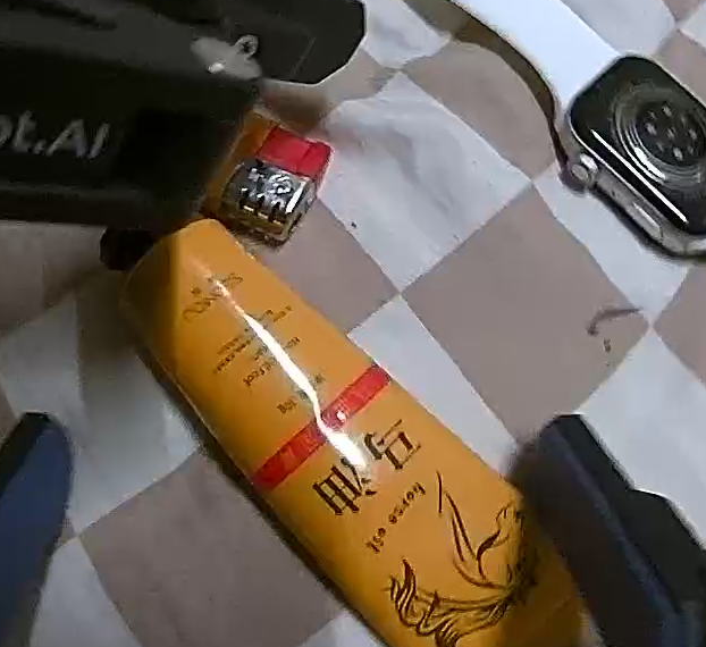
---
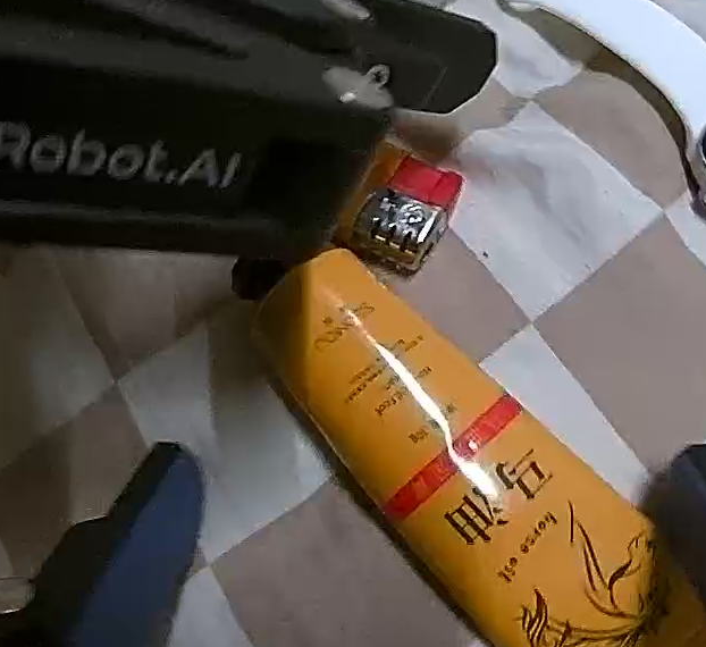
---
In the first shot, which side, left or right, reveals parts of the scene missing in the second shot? right
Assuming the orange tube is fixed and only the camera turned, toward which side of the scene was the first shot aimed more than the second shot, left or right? right
